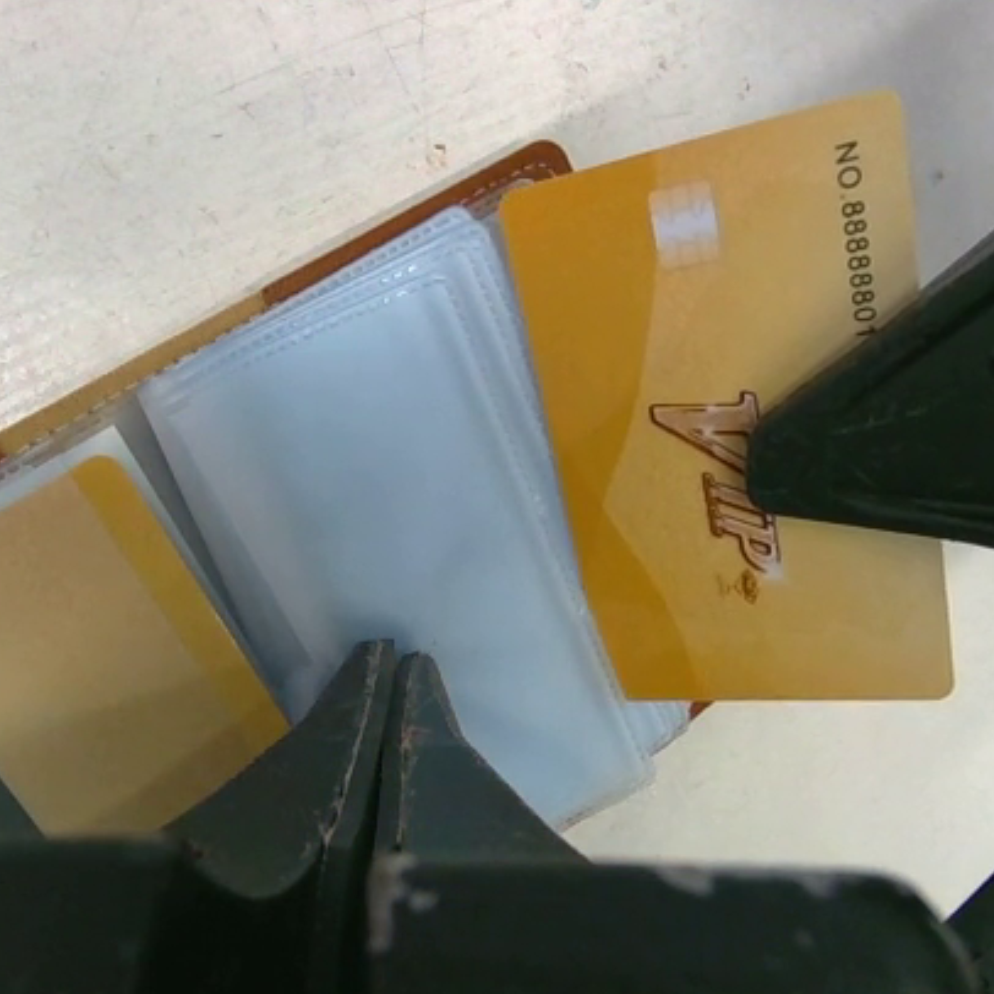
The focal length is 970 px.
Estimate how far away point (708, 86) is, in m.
0.177
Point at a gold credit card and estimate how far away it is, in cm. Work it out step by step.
Location: (694, 275)
Edge pixels: (698, 140), (760, 695)
Span in the image = sqrt((760 - 698)**2 + (695 - 140)**2) = 558 px
True span ~ 8.2 cm
Distance = focal length * true span / span in the image = 970 * 8.2 / 558 = 14.3 cm
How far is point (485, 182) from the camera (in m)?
0.161
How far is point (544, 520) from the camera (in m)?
0.152
